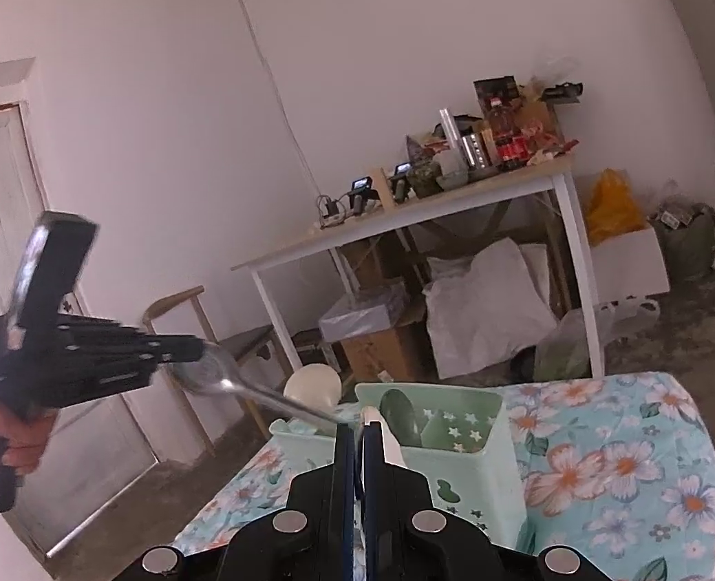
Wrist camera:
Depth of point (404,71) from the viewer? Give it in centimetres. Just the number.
225.5
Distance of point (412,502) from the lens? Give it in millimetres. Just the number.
82
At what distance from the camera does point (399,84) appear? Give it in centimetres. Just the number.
229.5
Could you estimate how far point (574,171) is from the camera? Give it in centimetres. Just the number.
195.8
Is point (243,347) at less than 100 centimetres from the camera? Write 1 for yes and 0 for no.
0
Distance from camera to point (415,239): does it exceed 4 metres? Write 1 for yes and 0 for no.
0
